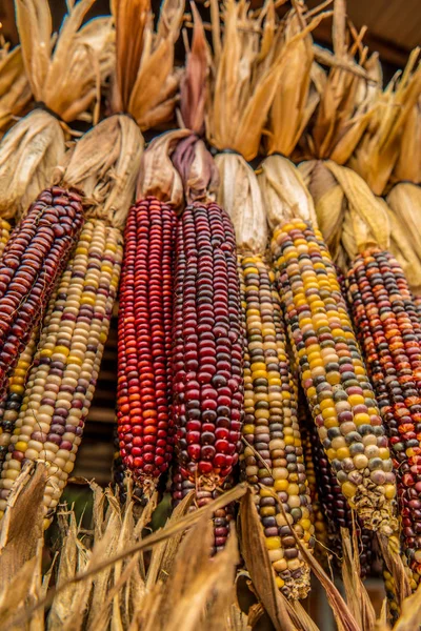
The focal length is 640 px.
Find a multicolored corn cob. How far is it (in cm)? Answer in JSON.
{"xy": [274, 428], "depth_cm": 32.9}
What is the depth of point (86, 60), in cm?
46.4
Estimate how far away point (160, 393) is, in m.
0.334
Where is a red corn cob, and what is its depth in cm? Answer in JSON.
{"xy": [146, 341], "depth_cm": 35.0}
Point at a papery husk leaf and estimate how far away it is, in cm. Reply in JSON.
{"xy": [293, 90], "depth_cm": 47.4}
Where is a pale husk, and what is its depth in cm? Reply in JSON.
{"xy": [105, 168], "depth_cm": 42.1}
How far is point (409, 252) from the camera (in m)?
0.444
